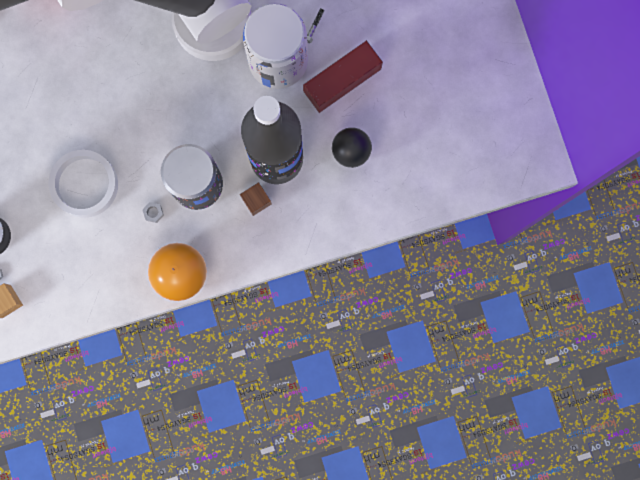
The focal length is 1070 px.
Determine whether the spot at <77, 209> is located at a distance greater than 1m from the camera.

yes

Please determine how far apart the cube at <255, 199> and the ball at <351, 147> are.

0.15m

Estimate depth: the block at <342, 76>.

1.50m

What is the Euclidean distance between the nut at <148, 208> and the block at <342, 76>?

0.33m

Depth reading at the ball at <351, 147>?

1.48m

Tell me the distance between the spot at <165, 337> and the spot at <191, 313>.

0.07m

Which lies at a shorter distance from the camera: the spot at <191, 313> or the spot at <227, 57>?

the spot at <227, 57>

